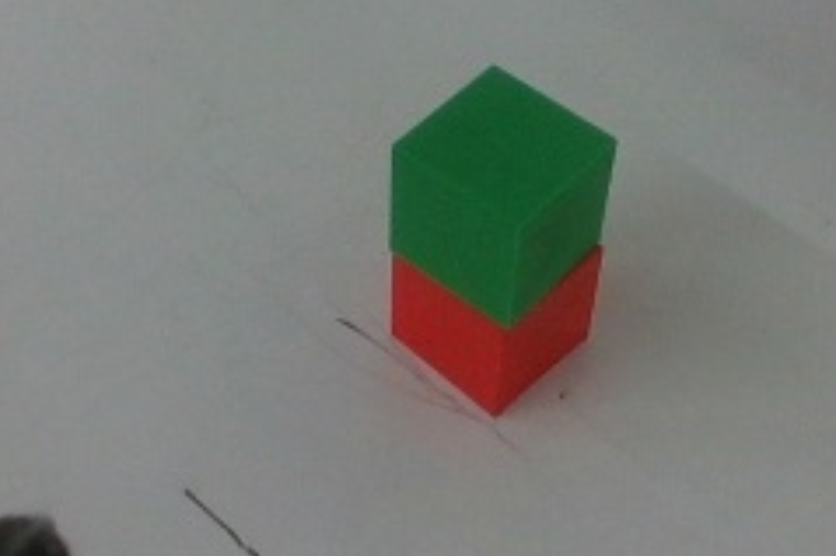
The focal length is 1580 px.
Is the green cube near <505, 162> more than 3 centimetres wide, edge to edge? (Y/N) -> Y.
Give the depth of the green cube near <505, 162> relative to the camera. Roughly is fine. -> Around 47 centimetres.
